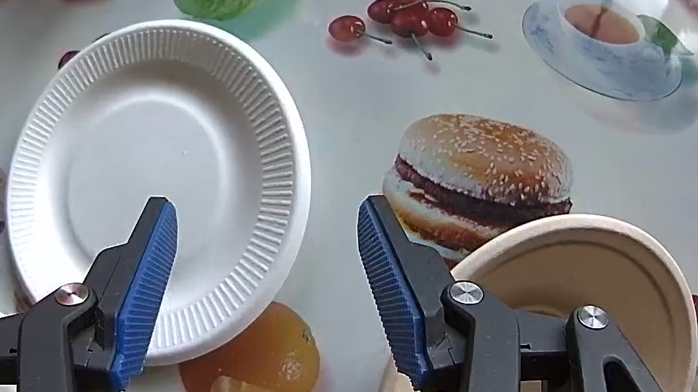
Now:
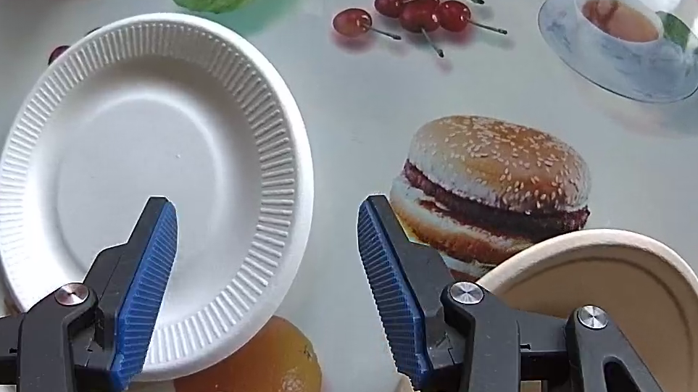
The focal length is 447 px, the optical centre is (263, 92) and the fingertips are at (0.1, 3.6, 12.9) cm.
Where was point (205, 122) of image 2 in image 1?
[210, 122]
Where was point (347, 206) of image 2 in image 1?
[345, 204]
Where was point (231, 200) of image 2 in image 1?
[234, 194]
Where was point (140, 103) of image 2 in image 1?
[148, 105]
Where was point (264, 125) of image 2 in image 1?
[264, 123]
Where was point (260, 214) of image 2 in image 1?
[261, 205]
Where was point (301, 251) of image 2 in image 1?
[299, 240]
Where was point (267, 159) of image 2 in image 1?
[268, 154]
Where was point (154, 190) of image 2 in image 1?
[156, 189]
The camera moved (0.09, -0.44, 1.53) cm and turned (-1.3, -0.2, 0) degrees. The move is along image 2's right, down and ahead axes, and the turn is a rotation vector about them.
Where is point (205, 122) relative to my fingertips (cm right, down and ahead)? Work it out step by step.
Same point in image 1: (210, 122)
Lens distortion: too large to triangulate
Depth ≈ 20.6 cm
Right of the camera = (x − centre x) × depth / focal length = (205 − 263) × 20.6 / 447 = -2.7 cm
Down from the camera = (y − centre y) × depth / focal length = (122 − 92) × 20.6 / 447 = 1.4 cm
Offset = (right, down, depth) − fingertips = (-2.7, 1.4, 20.6) − (0.1, 3.6, 12.9) = (-2.8, -2.2, 7.7) cm
Between the fingers? no
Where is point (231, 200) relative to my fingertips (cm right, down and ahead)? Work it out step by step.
Same point in image 1: (234, 194)
Lens distortion: small
Corrected for the turn = (234, 194) rotated by (1.3, 0.2, 0) degrees = (236, 183)
Shift in y = 183 − 200 = -17 px
Pixels from centre = 183 − 92 = 91 px
Depth = (focal length × move down − pixels from centre × move ahead) / shift = (447 × (-0.44) − 91 × 1.53) / (-17) = (-196.68 − 139.23) / (-17) = -335.91 / (-17) = 19.8 cm
Right of the camera = (x − centre x) × depth / focal length = (231 − 263) × 19.8 / 447 = -1.4 cm
Down from the camera = (y − centre y) × depth / focal length = (200 − 92) × 19.8 / 447 = 4.8 cm
Offset = (right, down, depth) − fingertips = (-1.4, 4.8, 19.8) − (0.1, 3.6, 12.9) = (-1.5, 1.2, 6.9) cm
Between the fingers? no
